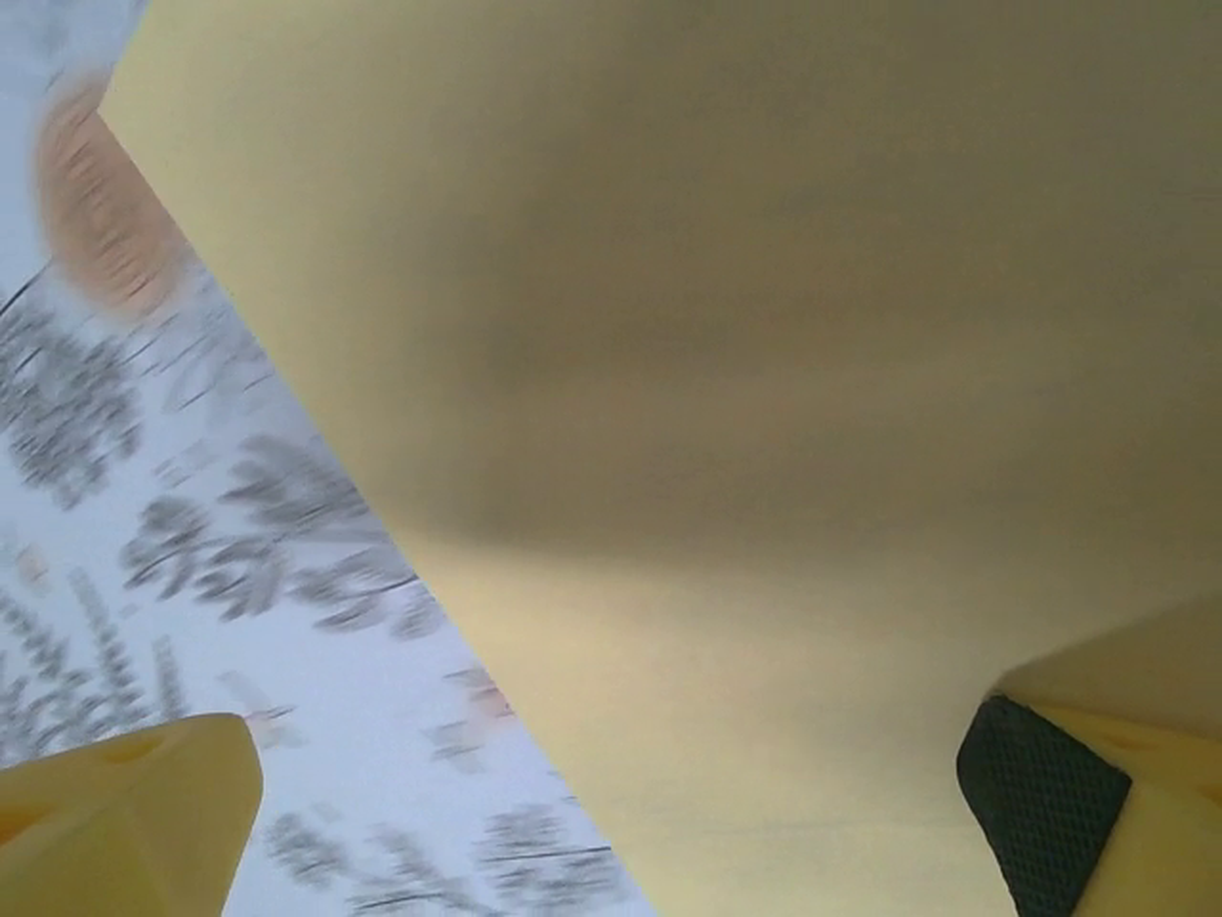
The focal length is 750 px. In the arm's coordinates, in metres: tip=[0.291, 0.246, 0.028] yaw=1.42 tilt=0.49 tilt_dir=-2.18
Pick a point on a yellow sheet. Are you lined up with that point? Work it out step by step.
Yellow sheet: at (766, 383)
Spot straight below the gripper: (676, 677)
Offset right in the image ≈ 0.011 m
Offset up in the image ≈ 0.044 m
Image right, in the arm's axes = (cos(yaw), sin(yaw)) = (cos(1.42), sin(1.42)) = (0.150, 0.989)
Image up, in the arm's axes = (-sin(yaw), cos(yaw)) = (-0.989, 0.150)
Move = offset right × image right + offset up × image up = 0.011 × (0.150, 0.989) + 0.044 × (-0.989, 0.150) = (-0.042, 0.017) m
Target = tip + move = (0.291, 0.246) + (-0.042, 0.017) = (0.249, 0.263) m
Distance to move = √((-0.042)² + 0.017²) = 0.045 m
Lined up (within 0.02 m)? 0.045 ≥ 0.02, so no
